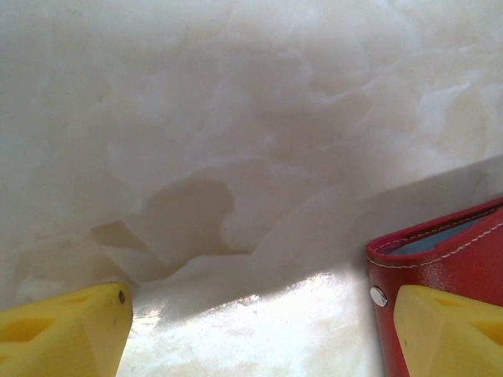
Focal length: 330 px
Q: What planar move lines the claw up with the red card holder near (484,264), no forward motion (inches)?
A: right: 2.7; up: 0.2
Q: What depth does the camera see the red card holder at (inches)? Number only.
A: 4.0
